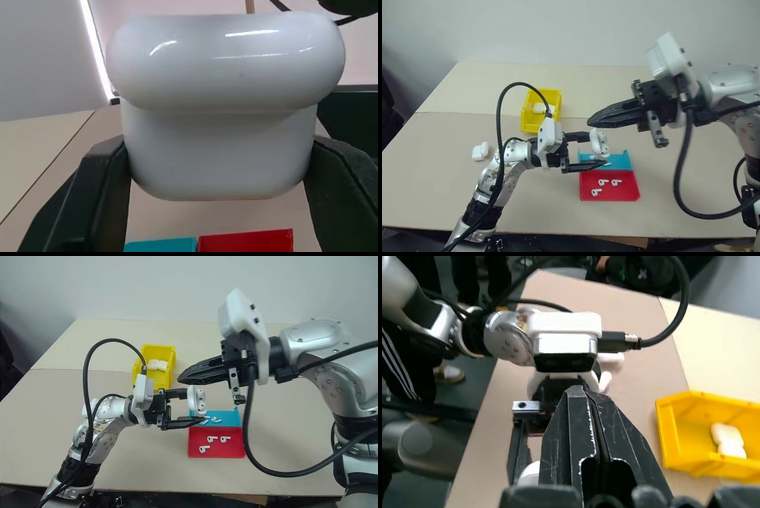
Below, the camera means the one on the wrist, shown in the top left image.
**Looking at the picture, what's the actual width of the case at (225, 104) in centimetres? A rough figure will do. Digits only.**
5

**Work out how far the case at (225, 104) is from the camera's viewpoint. Report lengths in centimetres. A rough figure will do. Digits only.**
7

